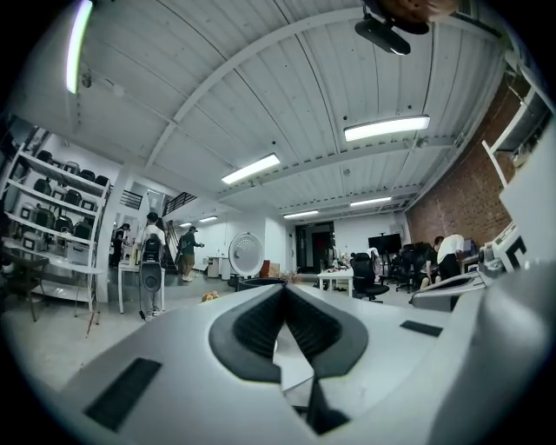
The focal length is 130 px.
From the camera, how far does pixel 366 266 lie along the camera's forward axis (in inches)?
90.45

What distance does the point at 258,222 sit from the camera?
415.4 cm

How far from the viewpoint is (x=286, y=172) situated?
8.485 feet

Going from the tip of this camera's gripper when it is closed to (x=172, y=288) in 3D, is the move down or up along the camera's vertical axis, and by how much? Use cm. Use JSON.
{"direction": "down", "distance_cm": 145.1}

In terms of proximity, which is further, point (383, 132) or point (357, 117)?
point (357, 117)

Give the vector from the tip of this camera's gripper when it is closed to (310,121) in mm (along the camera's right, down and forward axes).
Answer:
(410, -1471, 1465)

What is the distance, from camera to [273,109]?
1.411 metres

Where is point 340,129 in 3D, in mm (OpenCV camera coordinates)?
(902, -1395, 1669)

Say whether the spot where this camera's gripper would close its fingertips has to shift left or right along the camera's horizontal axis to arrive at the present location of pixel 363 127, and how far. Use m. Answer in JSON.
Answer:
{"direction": "right", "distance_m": 0.977}

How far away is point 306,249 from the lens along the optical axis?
5194 mm

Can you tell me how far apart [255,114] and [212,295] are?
6.622ft

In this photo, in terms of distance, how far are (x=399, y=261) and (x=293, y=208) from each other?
4.243 m

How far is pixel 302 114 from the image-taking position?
4.834 ft

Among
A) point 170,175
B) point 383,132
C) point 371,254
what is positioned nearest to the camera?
point 383,132

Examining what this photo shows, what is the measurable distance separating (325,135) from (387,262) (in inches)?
193.24

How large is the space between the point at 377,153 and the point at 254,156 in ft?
7.153

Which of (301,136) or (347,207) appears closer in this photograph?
(301,136)

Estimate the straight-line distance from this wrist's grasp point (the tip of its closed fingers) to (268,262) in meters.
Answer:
3.719

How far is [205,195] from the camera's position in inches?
127.70

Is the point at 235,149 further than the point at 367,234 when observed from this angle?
No

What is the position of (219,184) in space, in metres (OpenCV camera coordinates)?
(-1.569, -0.927, 3.095)

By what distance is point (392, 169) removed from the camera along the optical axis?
2430mm

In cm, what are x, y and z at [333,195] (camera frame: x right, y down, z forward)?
(156.8, -78.2, 375.8)

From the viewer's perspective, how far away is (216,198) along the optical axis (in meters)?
3.527

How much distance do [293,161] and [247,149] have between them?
0.886 m

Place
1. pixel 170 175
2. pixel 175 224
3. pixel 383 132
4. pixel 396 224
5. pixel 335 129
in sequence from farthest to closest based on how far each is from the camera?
pixel 175 224
pixel 396 224
pixel 170 175
pixel 335 129
pixel 383 132

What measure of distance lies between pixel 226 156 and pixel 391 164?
3.470 m
